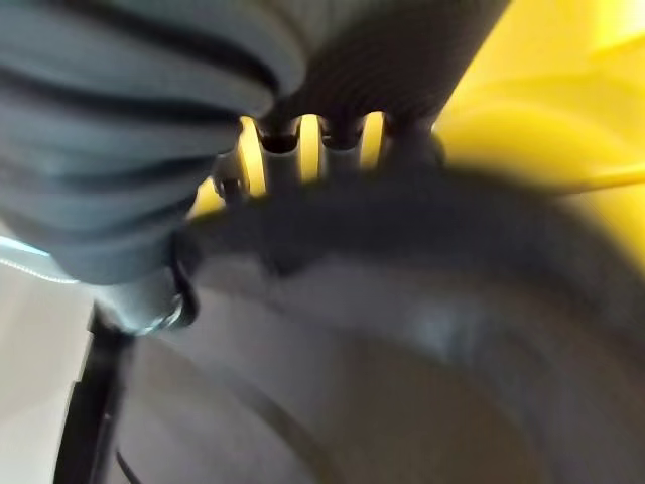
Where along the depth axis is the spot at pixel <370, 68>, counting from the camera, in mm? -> 73
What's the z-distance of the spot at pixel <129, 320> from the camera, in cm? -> 12.2
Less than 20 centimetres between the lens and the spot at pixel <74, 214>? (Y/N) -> Y
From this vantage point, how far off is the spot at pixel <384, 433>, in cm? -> 12.3
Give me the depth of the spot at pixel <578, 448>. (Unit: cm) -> 9.9
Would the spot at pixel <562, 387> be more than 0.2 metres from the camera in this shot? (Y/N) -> N
